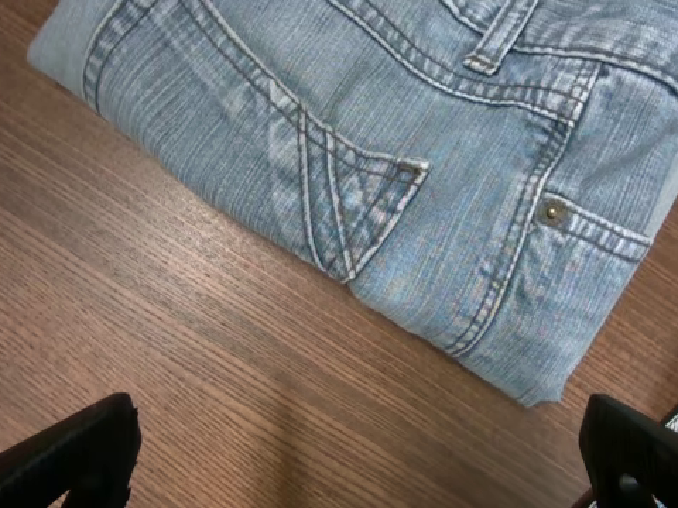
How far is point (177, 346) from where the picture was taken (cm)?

About 19.7 centimeters.

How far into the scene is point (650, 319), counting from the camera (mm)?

About 207 millimeters.

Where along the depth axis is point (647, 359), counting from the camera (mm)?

About 205 millimeters.

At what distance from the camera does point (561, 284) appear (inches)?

About 6.2 inches.

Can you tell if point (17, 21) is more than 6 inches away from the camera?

Yes.

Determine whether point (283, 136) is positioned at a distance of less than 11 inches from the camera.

Yes.

